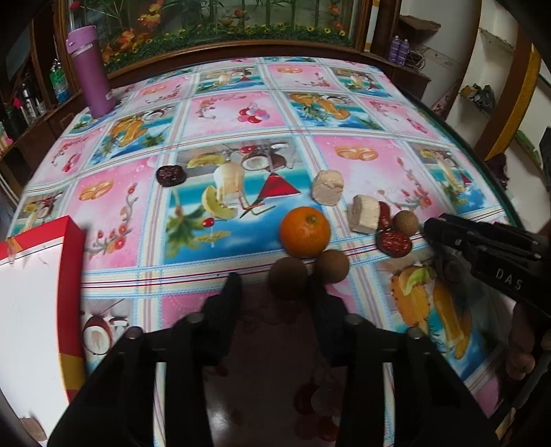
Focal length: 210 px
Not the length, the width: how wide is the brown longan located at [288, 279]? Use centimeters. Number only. 2.2
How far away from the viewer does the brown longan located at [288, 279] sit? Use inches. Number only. 4.2
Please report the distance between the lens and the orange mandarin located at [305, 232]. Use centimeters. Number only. 12.1
